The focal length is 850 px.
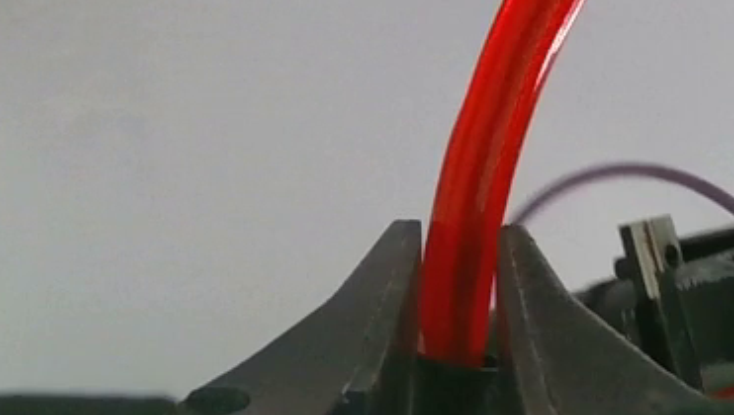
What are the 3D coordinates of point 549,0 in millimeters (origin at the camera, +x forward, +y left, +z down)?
(109, -24, -27)

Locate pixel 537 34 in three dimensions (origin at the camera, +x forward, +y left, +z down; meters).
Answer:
(0.111, -0.023, -0.023)

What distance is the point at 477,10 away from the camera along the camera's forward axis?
637mm

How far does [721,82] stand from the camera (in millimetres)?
638

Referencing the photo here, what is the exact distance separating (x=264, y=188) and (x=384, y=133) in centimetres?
11.0

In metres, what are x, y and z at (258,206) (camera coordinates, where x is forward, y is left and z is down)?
(0.715, 0.087, -0.002)

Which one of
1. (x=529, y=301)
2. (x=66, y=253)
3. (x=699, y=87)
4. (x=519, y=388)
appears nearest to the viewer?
(x=519, y=388)

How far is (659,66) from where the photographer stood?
635 millimetres

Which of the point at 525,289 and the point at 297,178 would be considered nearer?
the point at 525,289

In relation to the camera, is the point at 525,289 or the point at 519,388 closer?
the point at 519,388

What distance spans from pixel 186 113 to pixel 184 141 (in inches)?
0.92

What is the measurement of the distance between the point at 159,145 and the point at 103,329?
7.05 inches

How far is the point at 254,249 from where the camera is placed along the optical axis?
0.732m

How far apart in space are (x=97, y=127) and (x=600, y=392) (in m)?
0.662

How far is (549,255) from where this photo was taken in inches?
28.11

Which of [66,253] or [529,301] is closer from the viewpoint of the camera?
[529,301]

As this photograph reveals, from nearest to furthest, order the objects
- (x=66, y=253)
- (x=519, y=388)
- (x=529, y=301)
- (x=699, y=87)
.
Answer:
(x=519, y=388) → (x=529, y=301) → (x=699, y=87) → (x=66, y=253)

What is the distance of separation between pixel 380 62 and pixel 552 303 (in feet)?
1.872

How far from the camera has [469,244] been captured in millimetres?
124

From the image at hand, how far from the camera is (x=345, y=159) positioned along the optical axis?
694mm

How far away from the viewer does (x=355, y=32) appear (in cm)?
65.1

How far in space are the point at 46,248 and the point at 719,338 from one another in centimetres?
65.5

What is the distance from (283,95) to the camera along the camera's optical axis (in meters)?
0.675
